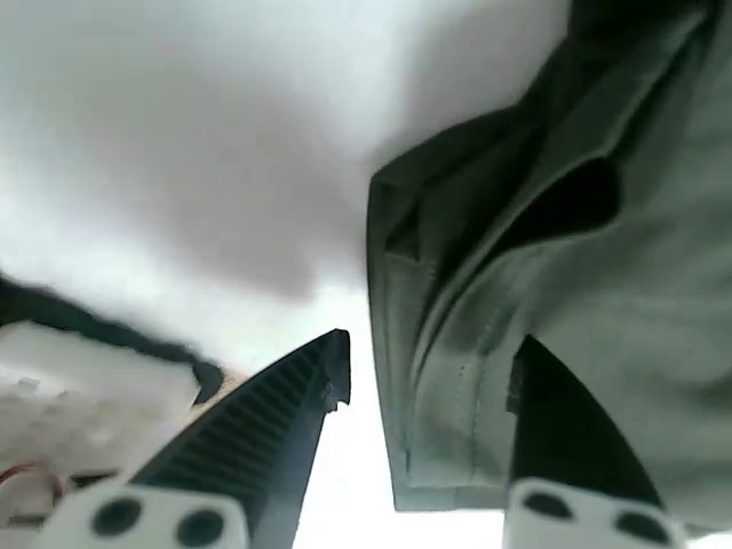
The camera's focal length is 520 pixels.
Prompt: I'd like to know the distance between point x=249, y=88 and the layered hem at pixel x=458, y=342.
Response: Approx. 8.1 cm.

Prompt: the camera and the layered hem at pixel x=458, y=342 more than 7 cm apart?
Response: Yep.

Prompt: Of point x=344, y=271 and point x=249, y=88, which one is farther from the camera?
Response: Point x=344, y=271.

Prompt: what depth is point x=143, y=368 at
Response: Approx. 14.8 cm.

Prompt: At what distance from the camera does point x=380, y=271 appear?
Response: Approx. 13.2 cm.

